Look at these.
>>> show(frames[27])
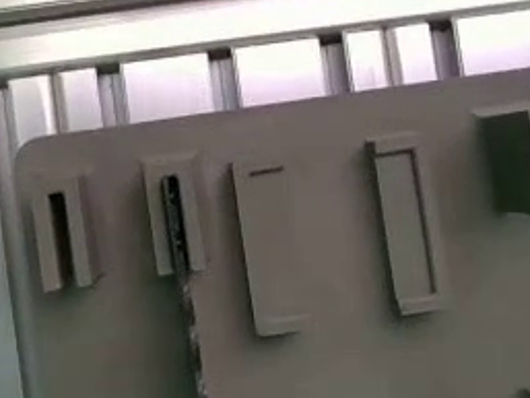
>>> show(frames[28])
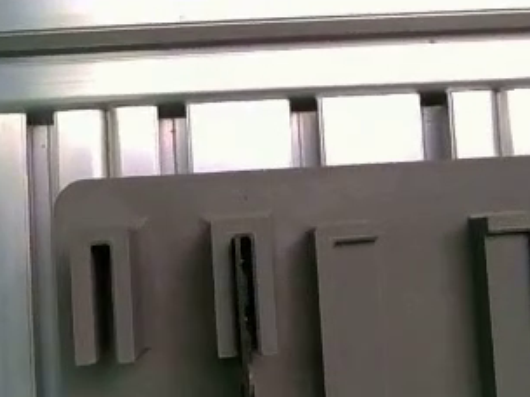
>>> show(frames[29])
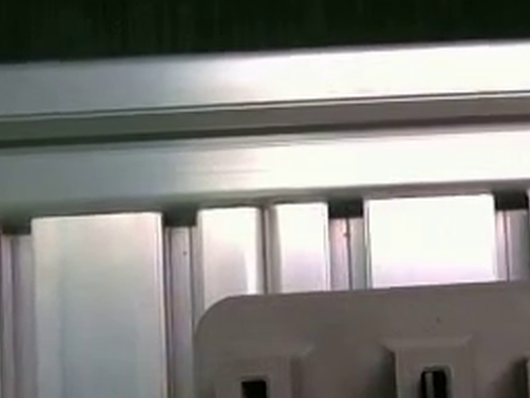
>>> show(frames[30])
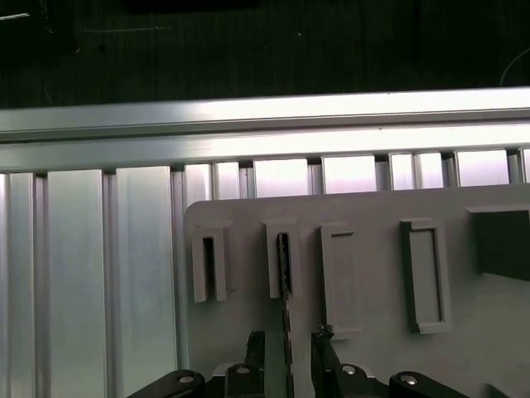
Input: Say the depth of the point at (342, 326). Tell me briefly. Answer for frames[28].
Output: 0.191 meters from the camera.
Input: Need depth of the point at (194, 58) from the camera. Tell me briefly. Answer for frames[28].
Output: Approximately 0.208 meters.
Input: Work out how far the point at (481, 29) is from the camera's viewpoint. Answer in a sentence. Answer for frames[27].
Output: That's 0.294 meters.
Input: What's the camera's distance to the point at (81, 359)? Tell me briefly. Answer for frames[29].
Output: Close to 0.196 meters.
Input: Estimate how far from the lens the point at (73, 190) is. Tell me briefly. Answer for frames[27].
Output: 0.253 meters.
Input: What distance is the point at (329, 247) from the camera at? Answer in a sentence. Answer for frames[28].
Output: I'd say 0.191 meters.
